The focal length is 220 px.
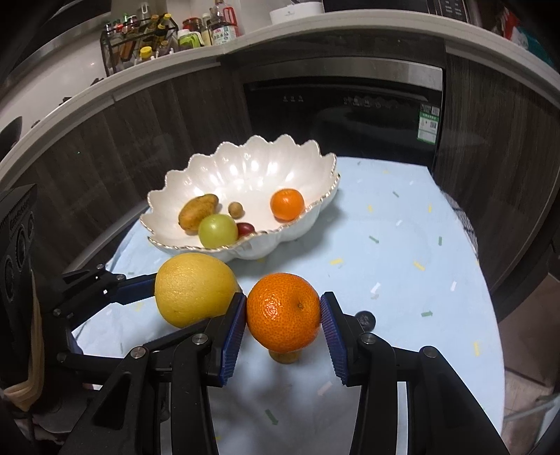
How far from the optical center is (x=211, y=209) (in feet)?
0.974

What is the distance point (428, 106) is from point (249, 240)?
1.420 feet

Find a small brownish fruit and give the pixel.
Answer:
(285, 356)

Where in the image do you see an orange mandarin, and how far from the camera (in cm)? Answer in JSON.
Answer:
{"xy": [284, 312], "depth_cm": 10.3}

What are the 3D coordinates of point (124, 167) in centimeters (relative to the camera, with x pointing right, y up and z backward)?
(-43.0, 20.0, -44.1)

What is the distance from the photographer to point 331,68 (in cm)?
37.0

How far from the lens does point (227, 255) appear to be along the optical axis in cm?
20.4

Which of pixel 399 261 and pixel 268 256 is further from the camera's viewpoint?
pixel 268 256

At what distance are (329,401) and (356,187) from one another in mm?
304

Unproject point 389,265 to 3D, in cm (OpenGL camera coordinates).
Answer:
(11.8, -2.7, -21.8)

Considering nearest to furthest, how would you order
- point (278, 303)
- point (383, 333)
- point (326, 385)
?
point (278, 303) → point (326, 385) → point (383, 333)

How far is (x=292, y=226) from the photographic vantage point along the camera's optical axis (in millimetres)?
204

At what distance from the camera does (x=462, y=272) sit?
0.603 ft

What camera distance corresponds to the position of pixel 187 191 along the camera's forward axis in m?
0.341

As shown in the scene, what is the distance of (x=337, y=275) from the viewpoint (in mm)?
222

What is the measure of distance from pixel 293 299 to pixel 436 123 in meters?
0.454

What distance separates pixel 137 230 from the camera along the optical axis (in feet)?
1.065

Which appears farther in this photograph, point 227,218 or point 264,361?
point 227,218

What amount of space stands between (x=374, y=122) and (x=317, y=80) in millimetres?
177
